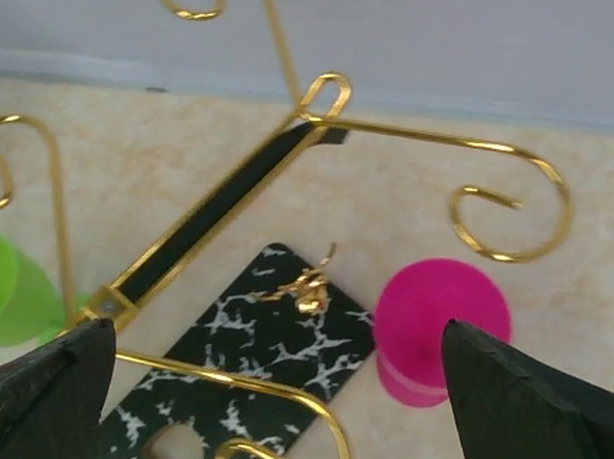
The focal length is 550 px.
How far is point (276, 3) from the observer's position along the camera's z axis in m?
0.519

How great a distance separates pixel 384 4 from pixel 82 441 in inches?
18.22

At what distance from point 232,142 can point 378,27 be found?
0.625ft

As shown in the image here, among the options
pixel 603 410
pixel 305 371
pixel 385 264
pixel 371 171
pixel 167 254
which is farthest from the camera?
pixel 371 171

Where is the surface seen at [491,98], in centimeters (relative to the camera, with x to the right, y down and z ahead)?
(19.0, -13.5, 57.8)

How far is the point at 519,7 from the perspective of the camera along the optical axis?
1.542ft

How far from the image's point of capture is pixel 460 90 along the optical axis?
0.578 meters

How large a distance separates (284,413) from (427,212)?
234 millimetres

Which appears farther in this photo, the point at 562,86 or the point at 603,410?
the point at 562,86

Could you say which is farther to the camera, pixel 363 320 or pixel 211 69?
pixel 211 69

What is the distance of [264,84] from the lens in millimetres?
616

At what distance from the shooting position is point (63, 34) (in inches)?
24.38

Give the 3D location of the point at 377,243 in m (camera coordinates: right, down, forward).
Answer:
(0.068, 0.014, 0.536)

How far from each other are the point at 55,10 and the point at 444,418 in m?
0.567

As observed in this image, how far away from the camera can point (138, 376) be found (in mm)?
507

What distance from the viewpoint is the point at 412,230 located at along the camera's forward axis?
0.537 meters

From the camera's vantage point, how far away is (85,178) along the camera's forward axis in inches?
23.54

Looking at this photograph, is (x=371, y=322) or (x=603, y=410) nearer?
(x=603, y=410)

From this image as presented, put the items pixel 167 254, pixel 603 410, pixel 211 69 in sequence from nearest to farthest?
pixel 603 410
pixel 167 254
pixel 211 69

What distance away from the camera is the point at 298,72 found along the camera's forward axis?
60.3 cm

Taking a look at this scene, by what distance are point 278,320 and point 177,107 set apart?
0.918 ft

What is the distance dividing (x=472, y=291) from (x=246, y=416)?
0.762ft

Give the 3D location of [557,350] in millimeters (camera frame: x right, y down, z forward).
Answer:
(219, 106, 482)
